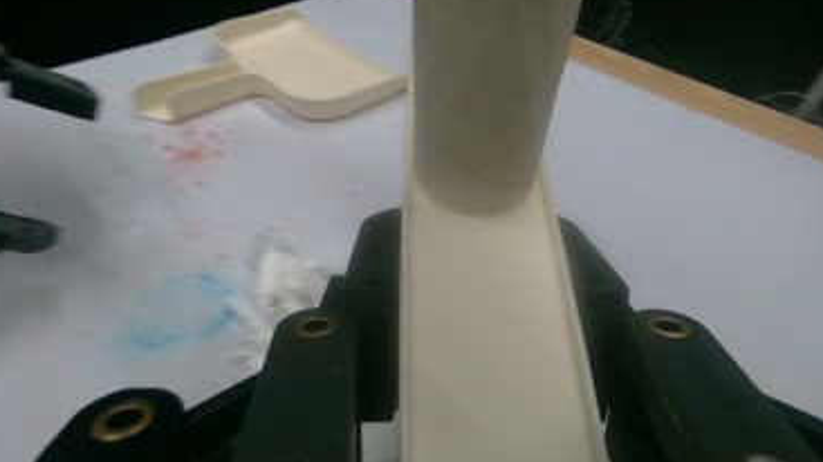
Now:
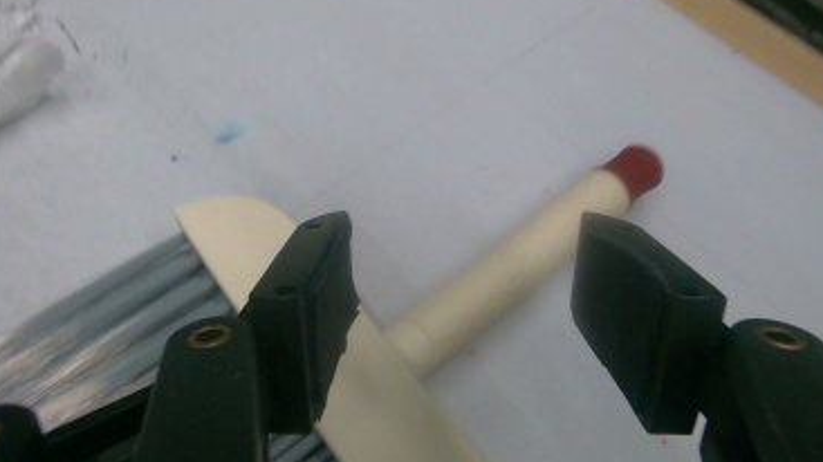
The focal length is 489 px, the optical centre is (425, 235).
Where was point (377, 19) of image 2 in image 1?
[675, 246]
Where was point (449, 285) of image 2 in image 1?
out of view
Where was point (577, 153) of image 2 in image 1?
out of view
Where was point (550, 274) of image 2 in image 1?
out of view
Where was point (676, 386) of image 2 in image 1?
on the gripper
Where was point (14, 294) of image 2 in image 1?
out of view
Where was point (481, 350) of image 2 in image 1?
out of view
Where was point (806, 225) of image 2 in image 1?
out of view
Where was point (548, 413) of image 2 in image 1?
out of view
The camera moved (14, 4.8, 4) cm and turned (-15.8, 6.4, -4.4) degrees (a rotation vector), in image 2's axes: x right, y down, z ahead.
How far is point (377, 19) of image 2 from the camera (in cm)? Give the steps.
Match in image 1: (675, 246)
Lens distortion: small
Without the rotation = (675, 246) rotated by (15.8, -6.4, 4.4) degrees = (619, 128)
Disparity in x = 619 - 377 = 242 px
Pixels from centre = 619 - 425 = 194 px
Depth = (focal length * move right - pixels from centre * move ahead) / disparity = (489 * 14 - 194 * 4) / 242 = (6846 - 776) / 242 = 6070 / 242 = 25.1 cm
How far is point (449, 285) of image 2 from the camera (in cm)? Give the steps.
Match in image 1: out of view, so can't triangulate
Estimated depth ~ 18.4 cm
